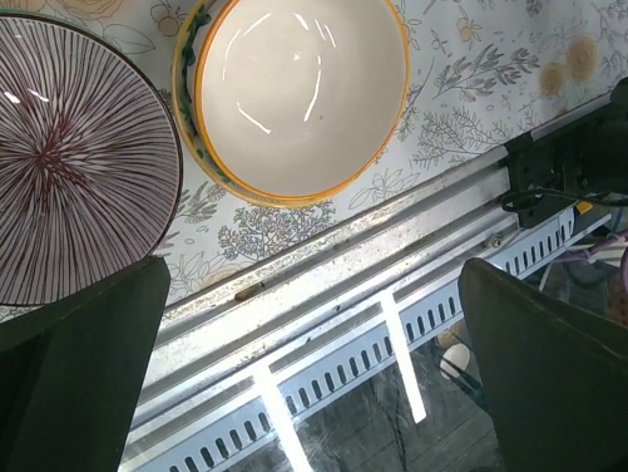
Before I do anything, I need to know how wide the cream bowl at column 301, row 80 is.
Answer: approx. 11 cm
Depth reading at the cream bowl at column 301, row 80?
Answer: approx. 26 cm
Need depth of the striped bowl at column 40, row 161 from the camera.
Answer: approx. 23 cm
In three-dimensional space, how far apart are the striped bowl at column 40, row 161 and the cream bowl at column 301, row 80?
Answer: approx. 13 cm
